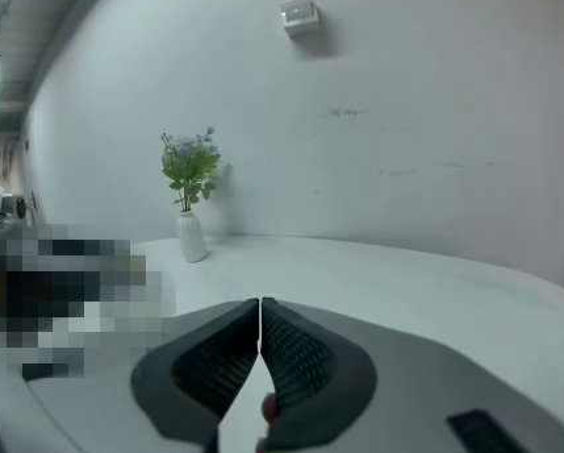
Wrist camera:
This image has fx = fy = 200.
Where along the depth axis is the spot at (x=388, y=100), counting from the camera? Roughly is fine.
36 centimetres

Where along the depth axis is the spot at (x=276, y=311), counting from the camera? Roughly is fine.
10 centimetres

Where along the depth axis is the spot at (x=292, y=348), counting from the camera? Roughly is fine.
9 centimetres

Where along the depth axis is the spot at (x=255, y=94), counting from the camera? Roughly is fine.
43 centimetres

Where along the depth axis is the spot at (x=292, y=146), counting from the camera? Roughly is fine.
46 centimetres

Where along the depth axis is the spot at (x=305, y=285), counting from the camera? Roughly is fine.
34 centimetres

